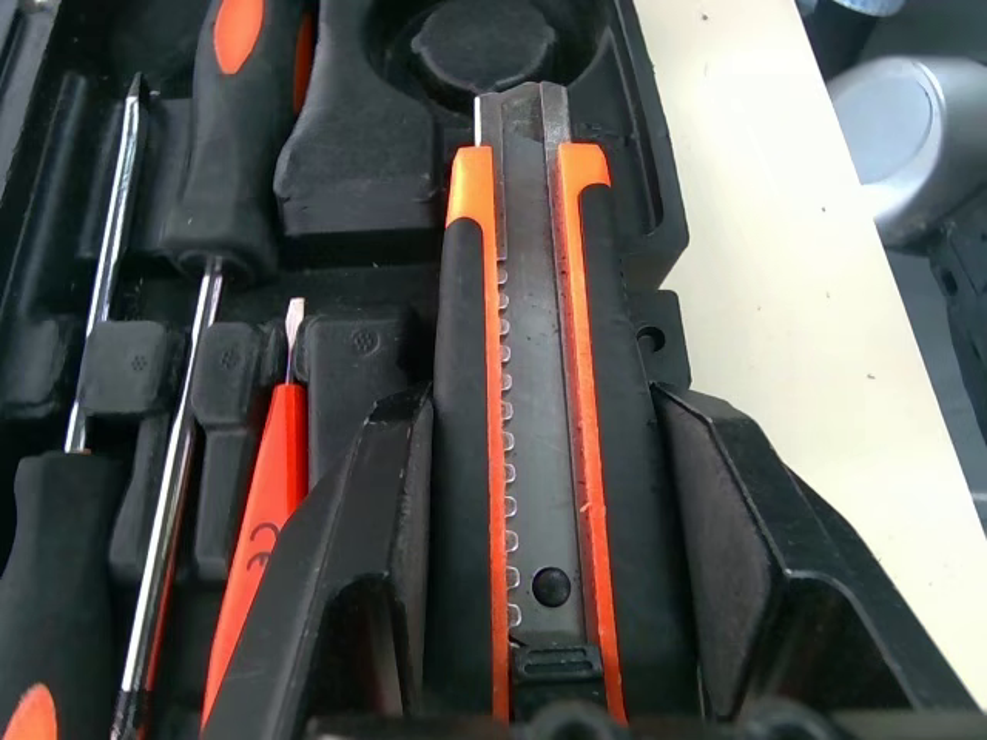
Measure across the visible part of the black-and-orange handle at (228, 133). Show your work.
Physical size ≈ 2.0 cm
Endpoints: (192, 127), (283, 143)
Apparent size = √((283 − 192)² + (143 − 127)²) = 92 px
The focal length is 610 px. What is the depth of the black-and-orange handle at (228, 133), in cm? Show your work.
Depth = focal length × physical size ÷ apparent size = 610 × 2.0 ÷ 92 = 13.3 cm
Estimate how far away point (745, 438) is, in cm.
7.2
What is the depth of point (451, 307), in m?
0.091
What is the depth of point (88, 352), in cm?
11.3
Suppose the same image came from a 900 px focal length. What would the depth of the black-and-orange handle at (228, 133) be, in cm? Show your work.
Depth = focal length × physical size ÷ apparent size = 900 × 2.0 ÷ 92 = 19.6 cm
